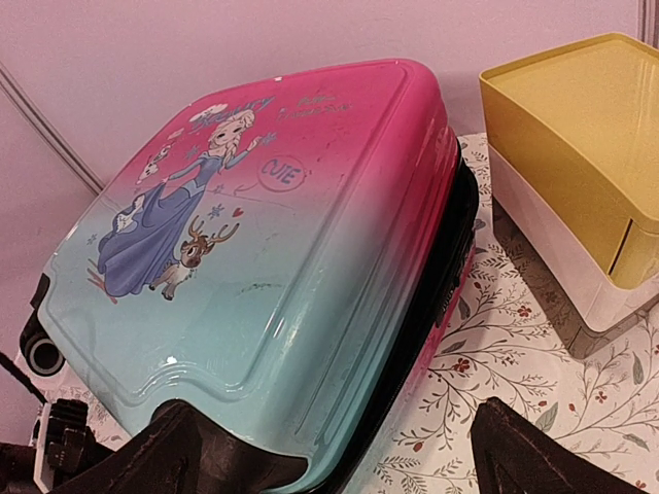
Q: To grab the yellow box at (573, 108), should the gripper move toward the left or right side of the image?
A: right
Q: To find the yellow box at (573, 108) in a copy of this photo flipped top-to-bottom, should you look on the left or right?
A: right
